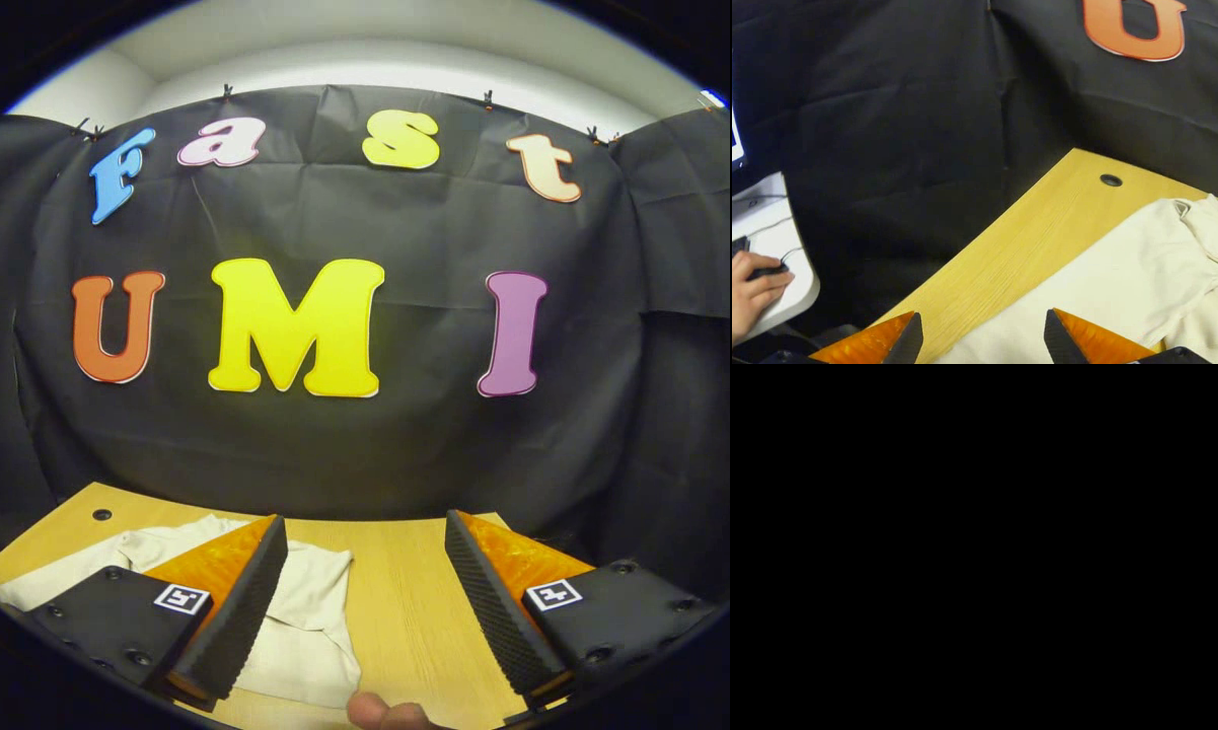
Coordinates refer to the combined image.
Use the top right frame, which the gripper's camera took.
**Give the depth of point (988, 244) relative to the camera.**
About 33.2cm

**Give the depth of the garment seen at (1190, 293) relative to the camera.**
About 19.0cm

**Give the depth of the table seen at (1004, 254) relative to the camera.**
About 31.1cm

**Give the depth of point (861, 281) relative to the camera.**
About 80.2cm

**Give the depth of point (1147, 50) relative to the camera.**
About 42.3cm

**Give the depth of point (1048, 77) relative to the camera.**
About 64.0cm

